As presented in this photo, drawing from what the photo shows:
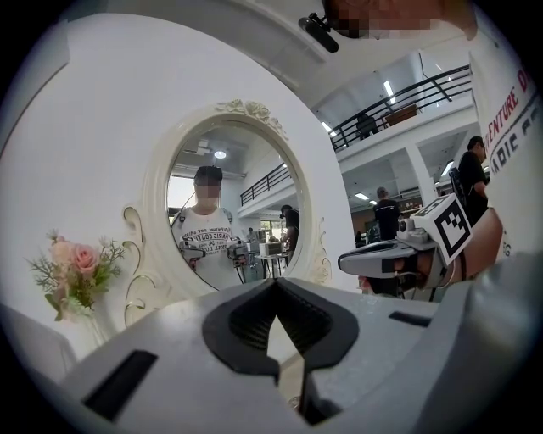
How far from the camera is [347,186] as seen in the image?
3.830 m

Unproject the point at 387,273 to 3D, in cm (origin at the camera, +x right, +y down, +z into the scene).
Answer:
(14.5, 7.2, 12.2)

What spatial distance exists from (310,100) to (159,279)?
5.129m

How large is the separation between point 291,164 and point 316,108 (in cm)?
458.6

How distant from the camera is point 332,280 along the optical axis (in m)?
0.505

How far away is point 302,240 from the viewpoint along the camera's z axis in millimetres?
472

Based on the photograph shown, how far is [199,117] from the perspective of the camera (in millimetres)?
276

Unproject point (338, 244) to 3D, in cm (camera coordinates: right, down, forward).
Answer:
(34.8, 14.7, 61.9)

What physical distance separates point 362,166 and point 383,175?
1307 millimetres

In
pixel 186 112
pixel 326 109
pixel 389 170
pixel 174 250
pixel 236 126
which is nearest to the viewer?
pixel 174 250

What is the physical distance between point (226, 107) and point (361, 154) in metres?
2.990

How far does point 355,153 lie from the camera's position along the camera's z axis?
235.8 centimetres

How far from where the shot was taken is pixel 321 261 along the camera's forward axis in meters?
0.479

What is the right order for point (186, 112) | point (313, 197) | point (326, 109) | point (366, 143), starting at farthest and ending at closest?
point (326, 109)
point (366, 143)
point (313, 197)
point (186, 112)

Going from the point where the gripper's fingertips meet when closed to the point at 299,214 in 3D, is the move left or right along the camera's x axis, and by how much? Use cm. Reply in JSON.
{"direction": "right", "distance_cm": 10.3}

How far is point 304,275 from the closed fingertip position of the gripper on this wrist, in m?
0.337

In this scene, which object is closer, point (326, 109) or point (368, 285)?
point (368, 285)

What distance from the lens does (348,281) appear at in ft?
2.079

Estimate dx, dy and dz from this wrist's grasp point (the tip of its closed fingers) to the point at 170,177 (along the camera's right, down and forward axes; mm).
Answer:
(-234, -140, 124)

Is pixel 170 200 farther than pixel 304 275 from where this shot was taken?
No

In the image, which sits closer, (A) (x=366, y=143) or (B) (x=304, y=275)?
(B) (x=304, y=275)

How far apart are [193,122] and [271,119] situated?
306 mm

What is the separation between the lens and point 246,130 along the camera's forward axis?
1.377 ft

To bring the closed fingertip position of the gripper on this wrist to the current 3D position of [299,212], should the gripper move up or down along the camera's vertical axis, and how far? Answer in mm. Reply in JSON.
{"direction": "up", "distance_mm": 70}

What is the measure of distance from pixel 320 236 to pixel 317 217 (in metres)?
0.081

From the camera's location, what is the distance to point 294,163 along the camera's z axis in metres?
0.509

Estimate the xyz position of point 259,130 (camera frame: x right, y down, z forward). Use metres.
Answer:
(-0.052, -0.339, 0.445)
